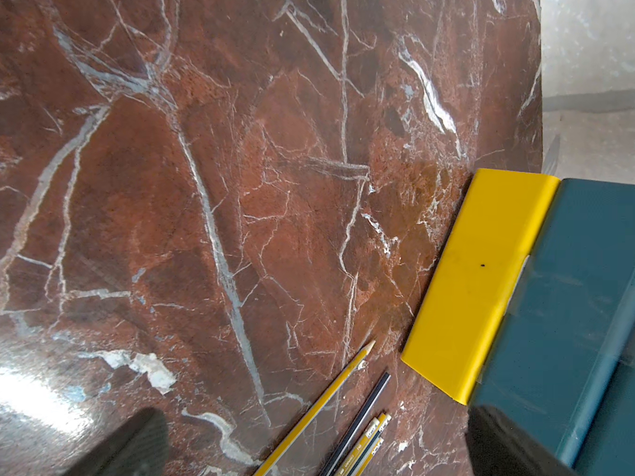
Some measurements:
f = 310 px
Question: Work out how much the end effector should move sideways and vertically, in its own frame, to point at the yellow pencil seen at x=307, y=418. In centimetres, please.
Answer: 0.8 cm to the left; 15.4 cm down

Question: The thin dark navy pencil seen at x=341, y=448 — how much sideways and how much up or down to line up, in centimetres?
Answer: 2.4 cm to the right; 21.7 cm down

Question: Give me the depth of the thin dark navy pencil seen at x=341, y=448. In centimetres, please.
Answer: 30.8 cm

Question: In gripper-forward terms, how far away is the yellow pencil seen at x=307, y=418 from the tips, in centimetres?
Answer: 11.3 cm

